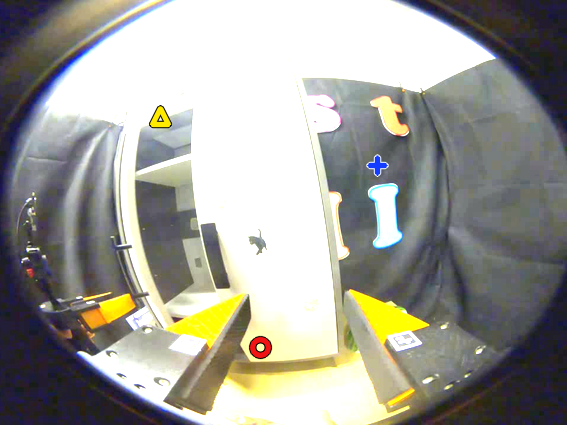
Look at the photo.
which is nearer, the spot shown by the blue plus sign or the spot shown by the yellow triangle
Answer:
spot shown by the yellow triangle
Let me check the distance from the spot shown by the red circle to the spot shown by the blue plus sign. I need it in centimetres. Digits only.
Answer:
84
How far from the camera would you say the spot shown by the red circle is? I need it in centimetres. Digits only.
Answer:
37
